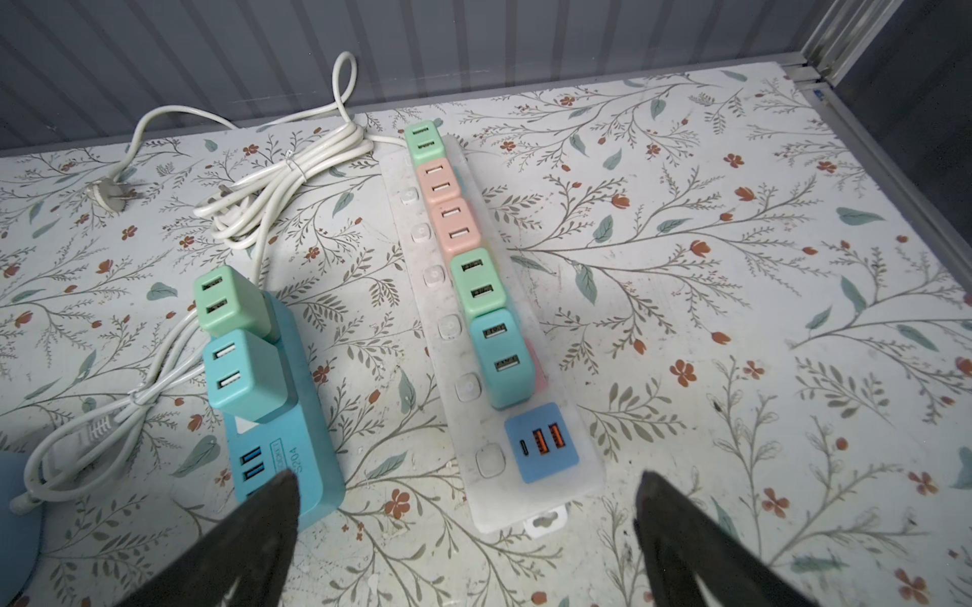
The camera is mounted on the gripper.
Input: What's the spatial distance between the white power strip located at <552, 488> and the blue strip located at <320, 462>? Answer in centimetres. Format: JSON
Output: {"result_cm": 13.9}
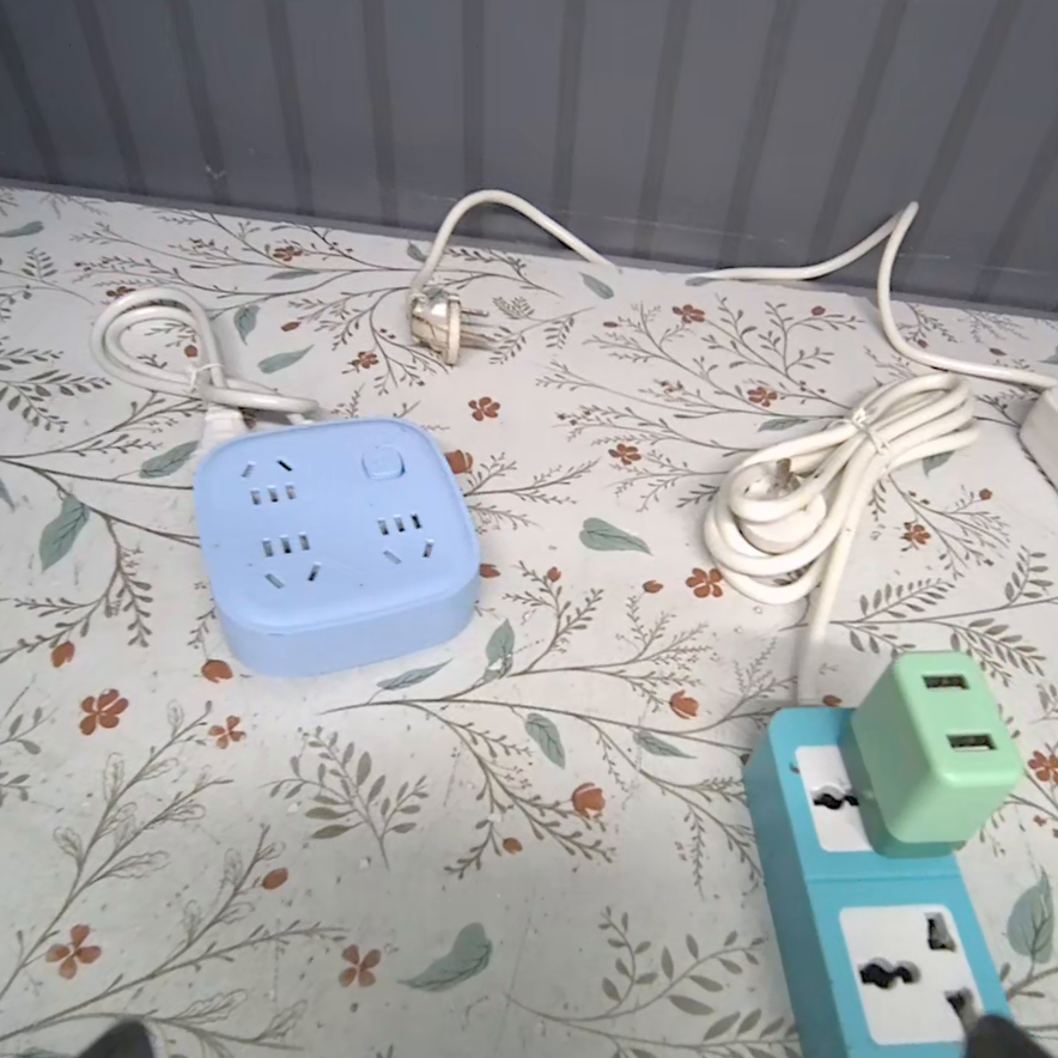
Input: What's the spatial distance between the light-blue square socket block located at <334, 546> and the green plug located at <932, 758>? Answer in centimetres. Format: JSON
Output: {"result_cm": 20.7}
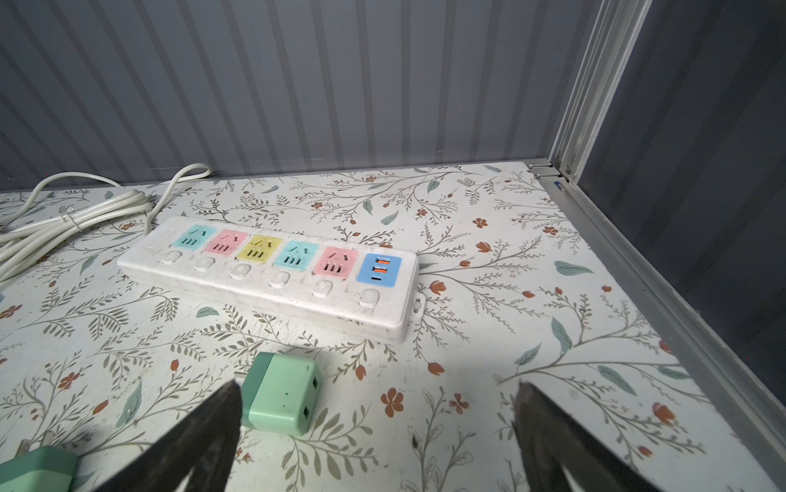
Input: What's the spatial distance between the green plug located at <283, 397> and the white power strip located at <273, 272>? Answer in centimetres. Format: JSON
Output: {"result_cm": 10.9}
